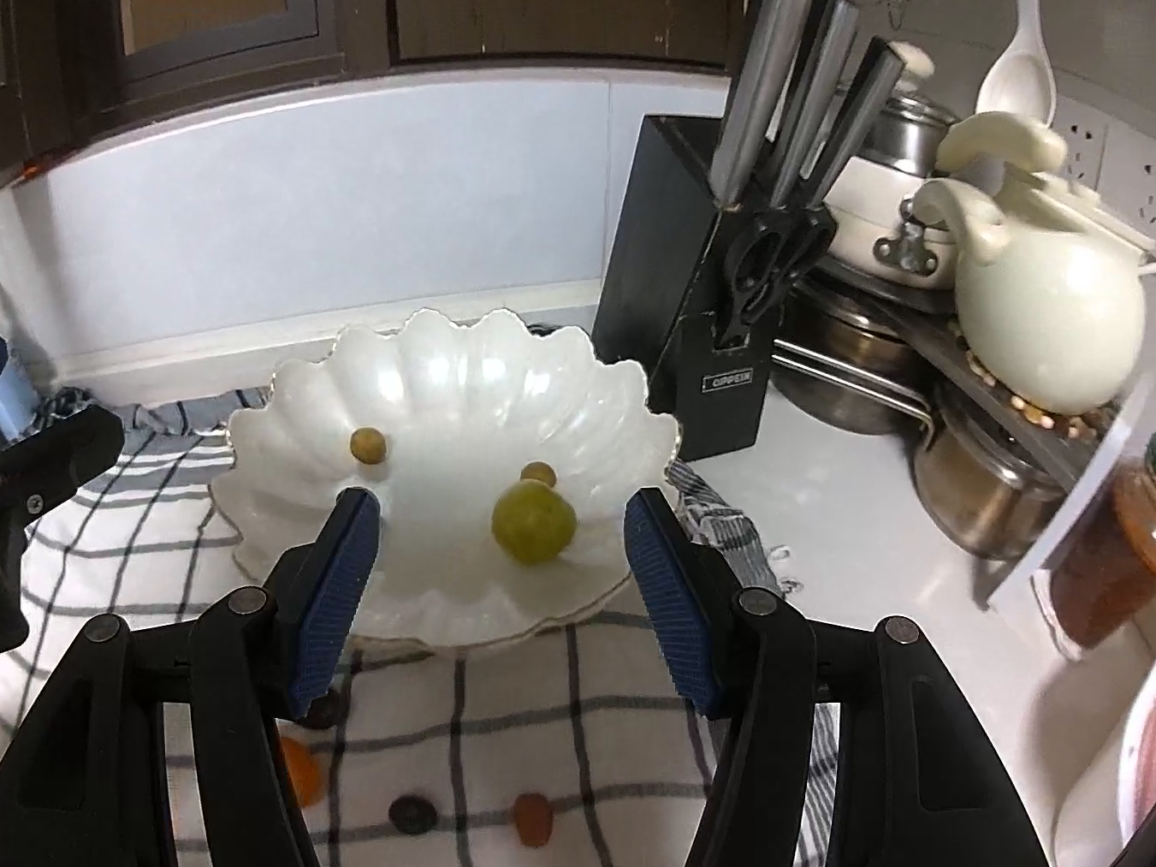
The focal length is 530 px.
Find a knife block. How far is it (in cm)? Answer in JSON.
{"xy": [662, 297], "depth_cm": 32.8}
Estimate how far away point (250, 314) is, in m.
0.444
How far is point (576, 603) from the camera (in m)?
0.218
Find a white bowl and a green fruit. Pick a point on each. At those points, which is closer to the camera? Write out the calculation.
White bowl: at (467, 406), depth ≈ 41.2 cm
Green fruit: at (534, 521), depth ≈ 27.8 cm
Depths: 27.8 < 41.2
Closer: green fruit
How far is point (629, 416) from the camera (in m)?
0.343
